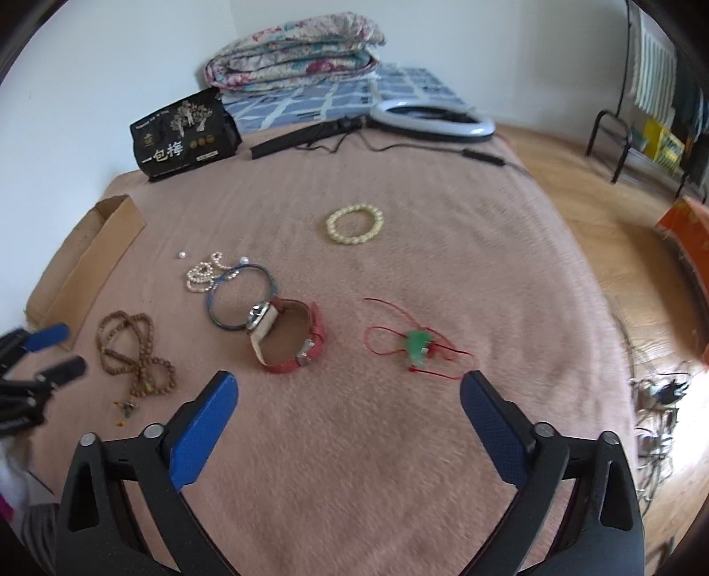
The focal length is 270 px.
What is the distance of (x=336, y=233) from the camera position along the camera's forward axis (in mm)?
271

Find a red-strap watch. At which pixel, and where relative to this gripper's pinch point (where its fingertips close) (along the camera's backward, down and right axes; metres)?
(288, 337), offset (-0.081, -0.003, -0.048)

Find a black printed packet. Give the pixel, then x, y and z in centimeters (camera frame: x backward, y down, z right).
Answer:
(186,133), at (-40.0, -31.8, -32.0)

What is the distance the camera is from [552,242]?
0.24 metres

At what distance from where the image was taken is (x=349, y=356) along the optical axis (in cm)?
19.8

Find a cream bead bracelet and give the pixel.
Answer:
(355, 224)

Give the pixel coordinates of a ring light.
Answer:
(432,120)

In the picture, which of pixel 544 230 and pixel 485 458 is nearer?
pixel 485 458

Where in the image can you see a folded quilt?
(293, 49)

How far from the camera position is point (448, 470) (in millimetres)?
142

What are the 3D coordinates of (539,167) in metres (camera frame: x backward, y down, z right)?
(-0.941, -0.593, 0.888)

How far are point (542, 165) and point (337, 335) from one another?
1351 mm

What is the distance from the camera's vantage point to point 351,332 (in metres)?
0.21

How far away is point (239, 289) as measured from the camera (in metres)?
0.25

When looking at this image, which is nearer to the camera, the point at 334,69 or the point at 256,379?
the point at 256,379

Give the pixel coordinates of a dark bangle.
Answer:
(242, 295)

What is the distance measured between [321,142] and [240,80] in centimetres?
82.9

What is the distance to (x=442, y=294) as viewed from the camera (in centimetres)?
22.0

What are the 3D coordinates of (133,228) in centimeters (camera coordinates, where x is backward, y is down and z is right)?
(-32.8, -10.6, -34.6)

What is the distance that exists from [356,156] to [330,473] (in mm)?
399

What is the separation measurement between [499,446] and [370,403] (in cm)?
11.3

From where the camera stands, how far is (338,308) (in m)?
0.22
